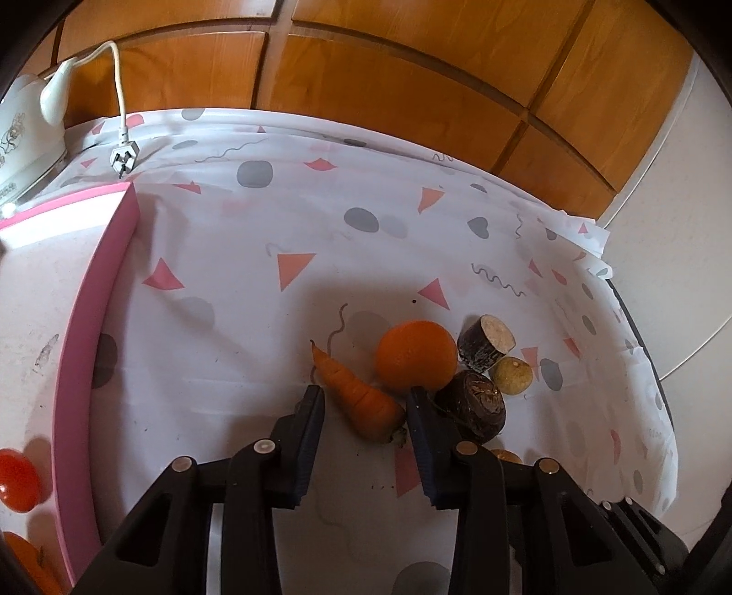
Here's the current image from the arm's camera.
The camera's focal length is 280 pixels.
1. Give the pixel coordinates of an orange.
(417, 357)
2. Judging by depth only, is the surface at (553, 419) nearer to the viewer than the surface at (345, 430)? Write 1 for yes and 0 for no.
0
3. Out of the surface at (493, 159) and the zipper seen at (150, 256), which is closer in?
This photo doesn't show any zipper.
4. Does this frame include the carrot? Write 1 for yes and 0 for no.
1
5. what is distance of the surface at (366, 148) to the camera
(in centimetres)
In this image, the depth of the surface at (366, 148) is roughly 32.8 cm.
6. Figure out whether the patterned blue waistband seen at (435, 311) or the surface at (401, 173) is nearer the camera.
No patterned blue waistband in view, so I can't say.
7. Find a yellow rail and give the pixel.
The camera can't see the yellow rail from here.
